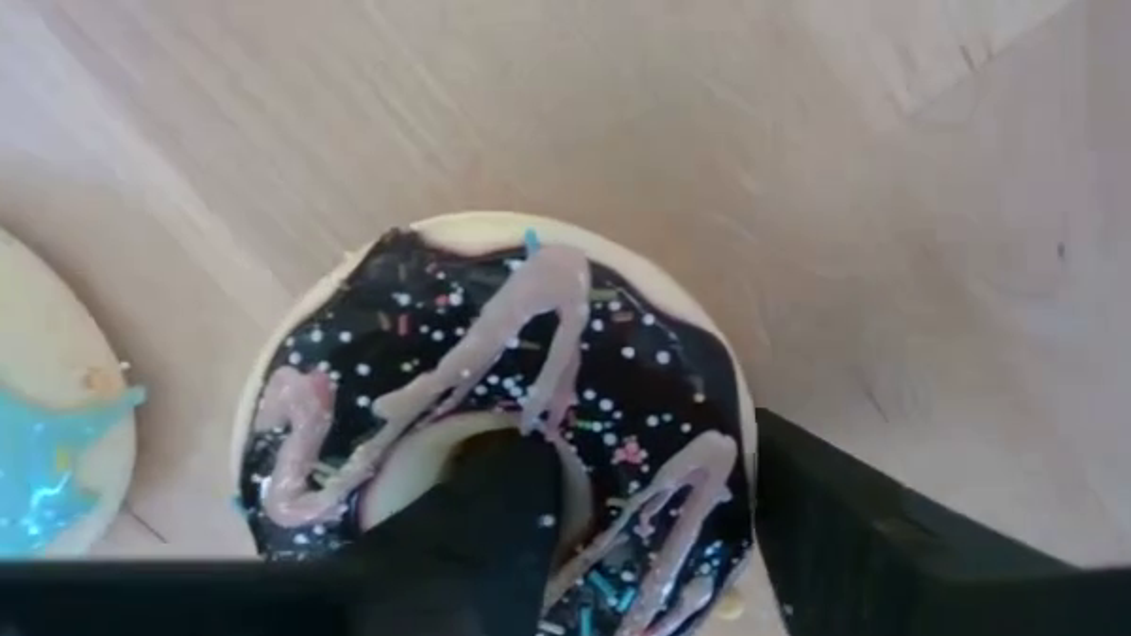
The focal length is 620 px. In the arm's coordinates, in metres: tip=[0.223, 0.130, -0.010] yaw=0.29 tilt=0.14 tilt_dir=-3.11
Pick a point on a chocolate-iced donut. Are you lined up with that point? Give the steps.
Chocolate-iced donut: pixel (438, 312)
Spot straight below the gripper: (662, 444)
Gap right in the picture ≈ -0.026 m
Gap up in the picture ≈ 0.032 m
Picture right, in the arm's axes = (cos(yaw), sin(yaw)) = (cos(0.29), sin(0.29)) = (0.958, 0.286)
Picture up, in the arm's axes = (-sin(yaw), cos(yaw)) = (-0.286, 0.958)
Move = gap right * picture right + gap up * picture up = -0.026 * (0.958, 0.286) + 0.032 * (-0.286, 0.958) = (-0.034, 0.023) m
Goal = tip + move = (0.223, 0.130) + (-0.034, 0.023) = (0.189, 0.153) m
Distance to move = sqrt((-0.034)^2 + 0.023^2) = 0.041 m
Lined up (within 0.02 m)? 0.041 >= 0.02, so no
